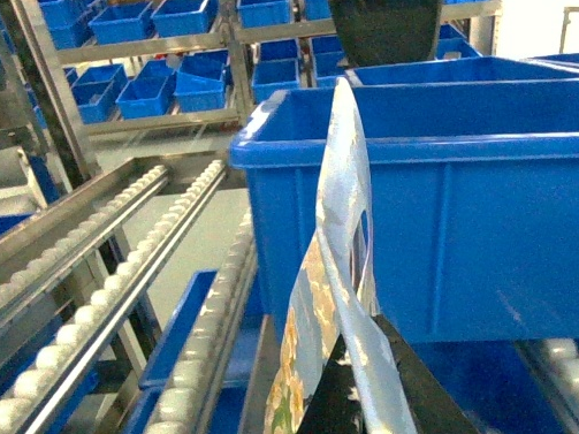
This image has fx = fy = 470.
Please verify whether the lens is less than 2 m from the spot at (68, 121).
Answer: yes
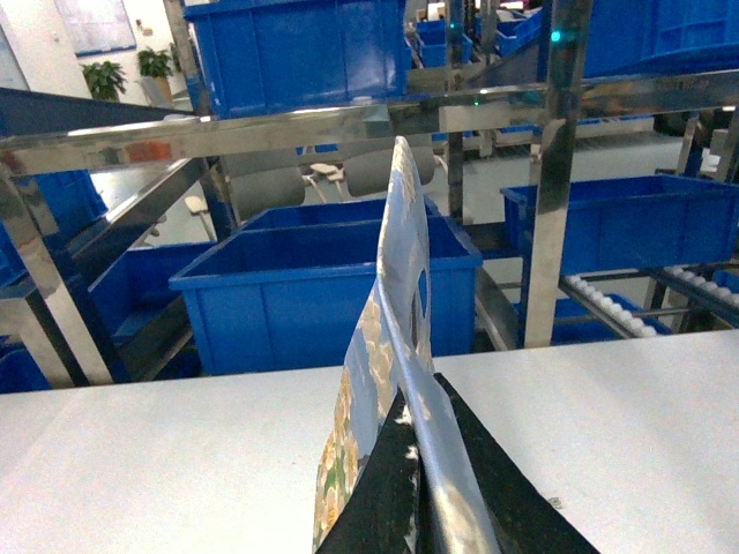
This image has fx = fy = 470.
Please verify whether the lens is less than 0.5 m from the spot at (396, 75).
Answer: no
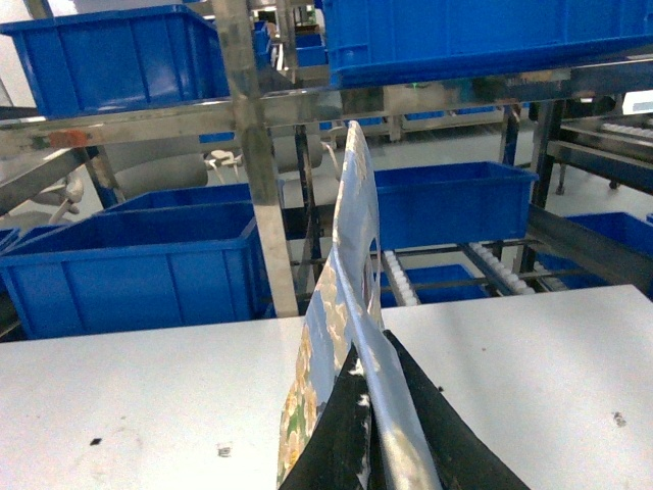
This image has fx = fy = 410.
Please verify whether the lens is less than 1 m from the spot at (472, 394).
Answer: yes
